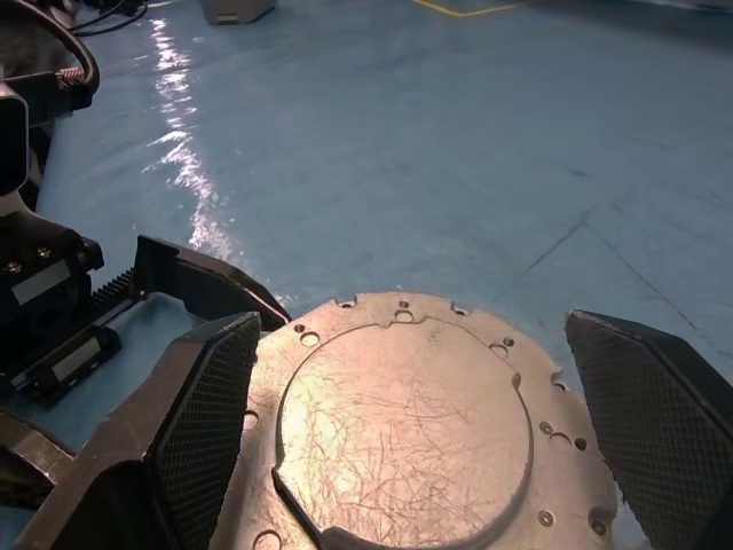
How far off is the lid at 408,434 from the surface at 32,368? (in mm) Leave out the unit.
133

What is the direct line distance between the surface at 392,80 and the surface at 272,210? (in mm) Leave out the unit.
218

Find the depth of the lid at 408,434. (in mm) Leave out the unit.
88

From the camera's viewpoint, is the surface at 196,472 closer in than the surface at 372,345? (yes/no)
Yes.

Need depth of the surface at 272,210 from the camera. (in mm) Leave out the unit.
257

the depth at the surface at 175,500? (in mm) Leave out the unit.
63

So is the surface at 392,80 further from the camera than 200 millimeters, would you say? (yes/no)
Yes.

